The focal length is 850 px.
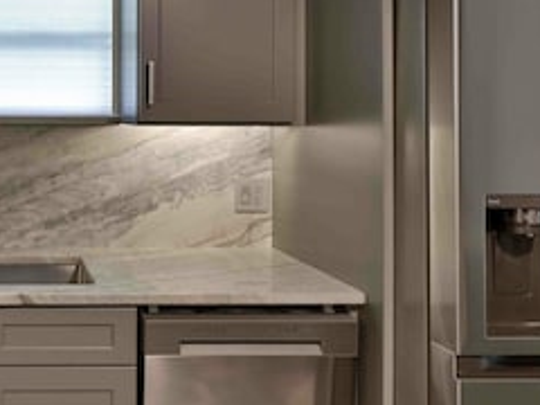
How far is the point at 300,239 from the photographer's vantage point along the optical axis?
9.46ft

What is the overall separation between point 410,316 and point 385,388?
0.23 m

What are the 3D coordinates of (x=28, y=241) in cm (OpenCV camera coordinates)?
(-85, 14, 293)

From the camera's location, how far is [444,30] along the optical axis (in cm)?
202

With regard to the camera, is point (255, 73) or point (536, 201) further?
point (255, 73)

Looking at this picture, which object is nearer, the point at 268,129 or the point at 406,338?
the point at 406,338

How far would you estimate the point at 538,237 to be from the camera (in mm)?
2126

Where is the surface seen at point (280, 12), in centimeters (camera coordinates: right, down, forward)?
(3, -61, 272)

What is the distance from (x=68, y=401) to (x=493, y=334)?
109 centimetres

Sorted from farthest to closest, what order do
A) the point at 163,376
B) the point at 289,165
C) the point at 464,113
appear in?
the point at 289,165 > the point at 163,376 > the point at 464,113

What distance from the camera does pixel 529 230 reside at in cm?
209

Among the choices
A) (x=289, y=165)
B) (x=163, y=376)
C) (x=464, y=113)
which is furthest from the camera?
(x=289, y=165)

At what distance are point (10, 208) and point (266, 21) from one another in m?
1.10

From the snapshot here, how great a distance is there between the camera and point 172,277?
8.34ft

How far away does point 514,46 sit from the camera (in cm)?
199

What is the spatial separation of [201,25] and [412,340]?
113 centimetres

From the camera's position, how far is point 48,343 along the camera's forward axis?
7.52 ft

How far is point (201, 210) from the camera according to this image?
10.1 ft

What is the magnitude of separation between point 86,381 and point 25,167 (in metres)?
0.92

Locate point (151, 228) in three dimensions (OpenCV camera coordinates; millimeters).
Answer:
(-424, 94, 3042)

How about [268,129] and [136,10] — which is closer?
[136,10]

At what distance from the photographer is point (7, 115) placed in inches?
108

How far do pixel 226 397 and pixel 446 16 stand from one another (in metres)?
1.15
